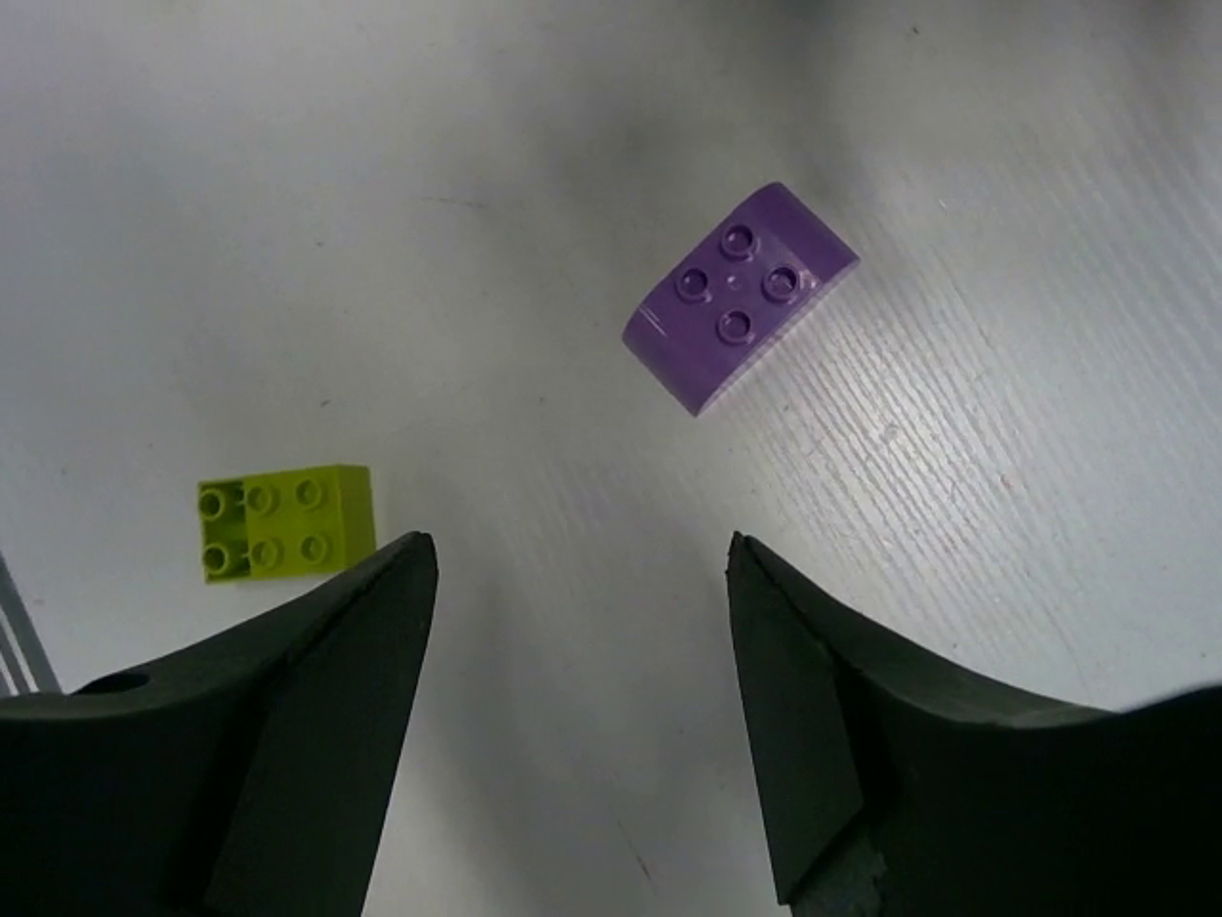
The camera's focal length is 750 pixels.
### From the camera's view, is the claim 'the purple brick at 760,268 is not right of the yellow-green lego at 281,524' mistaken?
Yes.

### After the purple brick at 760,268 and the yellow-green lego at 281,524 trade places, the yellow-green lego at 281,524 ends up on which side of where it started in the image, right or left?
Right.

